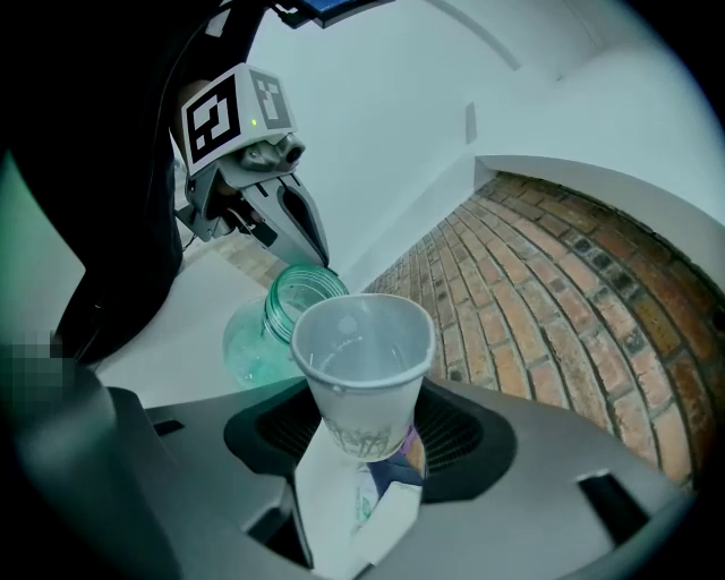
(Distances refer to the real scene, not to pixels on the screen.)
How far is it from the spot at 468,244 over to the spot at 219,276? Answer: 78.4 centimeters
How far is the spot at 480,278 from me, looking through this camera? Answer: 45.8 centimeters
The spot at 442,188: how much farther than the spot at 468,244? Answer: 23.6 centimeters
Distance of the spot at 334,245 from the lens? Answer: 126.5 centimeters
